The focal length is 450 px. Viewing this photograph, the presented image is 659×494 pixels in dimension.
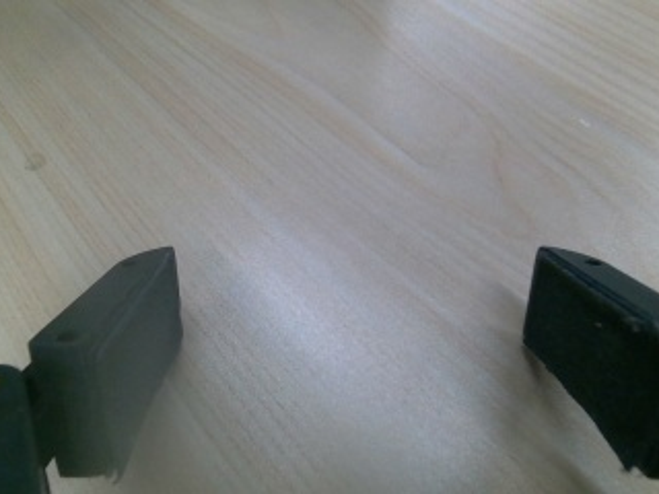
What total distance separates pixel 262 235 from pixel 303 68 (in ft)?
0.209

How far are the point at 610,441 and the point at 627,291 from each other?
2.3cm

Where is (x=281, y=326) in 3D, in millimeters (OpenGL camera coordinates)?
(-11, -18, -104)

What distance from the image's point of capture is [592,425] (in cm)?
9.5

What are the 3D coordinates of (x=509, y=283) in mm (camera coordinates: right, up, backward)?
(44, -9, -111)

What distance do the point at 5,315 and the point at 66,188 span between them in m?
0.038

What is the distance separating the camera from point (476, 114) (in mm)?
138

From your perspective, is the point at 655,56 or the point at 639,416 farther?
the point at 655,56

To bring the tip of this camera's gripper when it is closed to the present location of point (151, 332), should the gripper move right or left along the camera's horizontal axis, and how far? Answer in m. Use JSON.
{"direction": "left", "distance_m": 0.035}

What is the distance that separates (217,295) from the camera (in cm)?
10.7

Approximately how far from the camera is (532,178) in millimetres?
127

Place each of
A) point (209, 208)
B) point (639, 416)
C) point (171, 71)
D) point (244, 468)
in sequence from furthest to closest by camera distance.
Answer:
point (171, 71), point (209, 208), point (244, 468), point (639, 416)

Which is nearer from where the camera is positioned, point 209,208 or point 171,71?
point 209,208

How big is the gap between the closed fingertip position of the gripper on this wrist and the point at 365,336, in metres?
0.017

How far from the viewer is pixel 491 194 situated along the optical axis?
0.124m

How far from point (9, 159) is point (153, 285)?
8.5 cm

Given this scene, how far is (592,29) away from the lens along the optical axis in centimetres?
15.9

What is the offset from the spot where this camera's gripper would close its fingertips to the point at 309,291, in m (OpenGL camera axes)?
(-0.009, -0.004, 0.004)

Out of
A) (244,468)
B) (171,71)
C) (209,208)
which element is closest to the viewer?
(244,468)

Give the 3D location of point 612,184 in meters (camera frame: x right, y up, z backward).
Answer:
(0.078, 0.017, -0.127)

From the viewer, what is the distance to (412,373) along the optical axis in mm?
100

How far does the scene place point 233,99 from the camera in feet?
0.454

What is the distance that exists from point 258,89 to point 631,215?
0.113 meters

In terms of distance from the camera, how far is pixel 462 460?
0.091 meters

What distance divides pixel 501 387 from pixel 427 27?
4.83 inches

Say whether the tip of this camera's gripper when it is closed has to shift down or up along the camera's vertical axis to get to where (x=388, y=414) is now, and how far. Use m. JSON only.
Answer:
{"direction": "down", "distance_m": 0.029}
